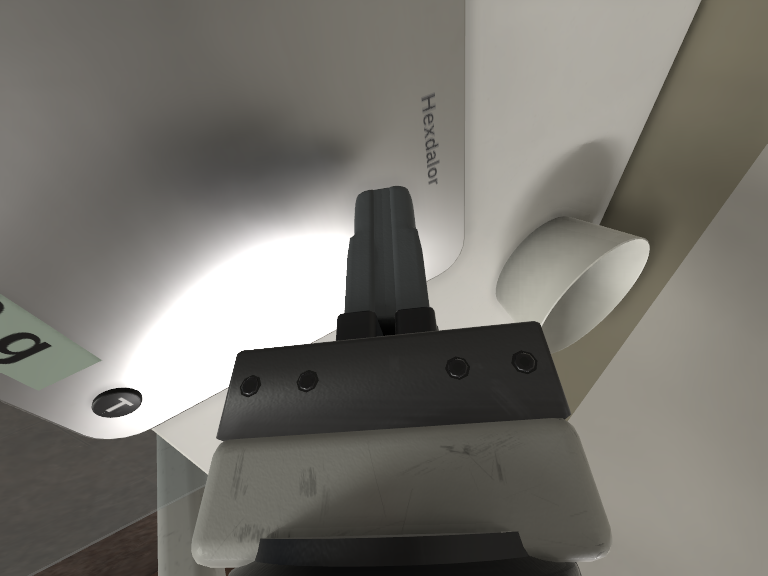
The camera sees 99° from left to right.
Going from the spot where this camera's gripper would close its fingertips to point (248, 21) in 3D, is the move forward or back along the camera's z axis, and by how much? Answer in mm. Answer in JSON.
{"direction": "back", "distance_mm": 32}

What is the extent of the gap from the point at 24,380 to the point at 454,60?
0.207 metres

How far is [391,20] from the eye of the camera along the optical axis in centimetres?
11.2

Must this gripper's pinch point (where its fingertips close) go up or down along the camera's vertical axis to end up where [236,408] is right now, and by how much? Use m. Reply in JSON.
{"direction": "down", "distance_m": 0.057}

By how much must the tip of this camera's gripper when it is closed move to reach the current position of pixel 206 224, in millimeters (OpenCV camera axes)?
(-67, 8, -4)

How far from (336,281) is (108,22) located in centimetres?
11.7

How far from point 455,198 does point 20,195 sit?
16.5 cm

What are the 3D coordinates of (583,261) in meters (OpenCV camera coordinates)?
(0.135, -0.018, 0.222)

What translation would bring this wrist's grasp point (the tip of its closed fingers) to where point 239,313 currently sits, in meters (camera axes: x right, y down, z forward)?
(-0.068, 0.044, 0.027)

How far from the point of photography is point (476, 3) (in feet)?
0.456

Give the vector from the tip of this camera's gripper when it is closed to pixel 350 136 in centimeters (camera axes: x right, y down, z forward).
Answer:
(-1.4, -2.8, 0.2)

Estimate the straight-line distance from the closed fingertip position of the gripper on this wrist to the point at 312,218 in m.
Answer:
0.035

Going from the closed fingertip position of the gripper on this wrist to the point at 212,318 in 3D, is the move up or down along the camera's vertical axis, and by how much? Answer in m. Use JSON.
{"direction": "down", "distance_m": 0.046}

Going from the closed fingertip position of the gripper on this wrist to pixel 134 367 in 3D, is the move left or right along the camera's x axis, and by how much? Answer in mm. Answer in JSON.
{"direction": "left", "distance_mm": 110}

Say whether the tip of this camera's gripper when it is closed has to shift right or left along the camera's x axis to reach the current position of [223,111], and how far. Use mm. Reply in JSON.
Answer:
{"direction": "left", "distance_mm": 52}

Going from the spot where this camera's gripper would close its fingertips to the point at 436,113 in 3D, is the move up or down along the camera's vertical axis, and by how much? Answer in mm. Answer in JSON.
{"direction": "up", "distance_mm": 43}

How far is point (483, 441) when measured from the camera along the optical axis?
2.25 inches

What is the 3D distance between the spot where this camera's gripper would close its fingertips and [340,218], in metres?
0.030

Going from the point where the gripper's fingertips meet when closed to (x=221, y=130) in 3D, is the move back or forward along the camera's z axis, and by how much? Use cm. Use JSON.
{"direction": "back", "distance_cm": 1.9}

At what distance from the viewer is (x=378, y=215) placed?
0.365ft
